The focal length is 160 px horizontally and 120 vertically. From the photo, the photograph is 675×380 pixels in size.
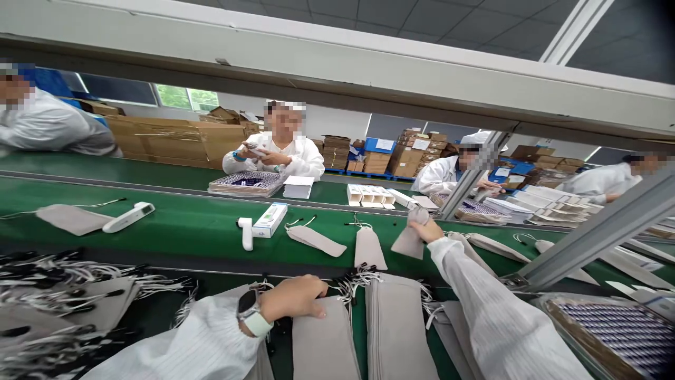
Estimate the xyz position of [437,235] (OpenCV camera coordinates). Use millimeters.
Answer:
(231, 141, 398)

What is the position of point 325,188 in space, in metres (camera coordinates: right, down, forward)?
(-0.100, -0.021, 0.978)

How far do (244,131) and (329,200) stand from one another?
100.4 cm

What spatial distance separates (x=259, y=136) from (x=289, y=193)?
491 millimetres

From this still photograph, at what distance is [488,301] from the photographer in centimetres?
24.1

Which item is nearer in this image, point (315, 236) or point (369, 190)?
point (315, 236)

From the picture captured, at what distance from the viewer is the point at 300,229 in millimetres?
470

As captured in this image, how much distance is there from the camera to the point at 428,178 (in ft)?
3.303

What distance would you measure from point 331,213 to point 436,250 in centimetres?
37.7

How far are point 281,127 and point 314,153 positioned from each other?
244mm

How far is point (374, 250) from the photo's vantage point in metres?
0.440

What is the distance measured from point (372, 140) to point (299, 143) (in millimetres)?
2534

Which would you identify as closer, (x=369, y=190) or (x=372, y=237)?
(x=372, y=237)

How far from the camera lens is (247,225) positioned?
1.537ft

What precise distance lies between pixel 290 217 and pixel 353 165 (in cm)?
298.5

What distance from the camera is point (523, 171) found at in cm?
371.8

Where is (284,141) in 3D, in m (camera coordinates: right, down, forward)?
(-0.322, -0.372, 0.914)

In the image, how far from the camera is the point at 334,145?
3277 millimetres

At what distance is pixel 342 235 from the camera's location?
0.516 meters

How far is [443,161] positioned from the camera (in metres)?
1.029
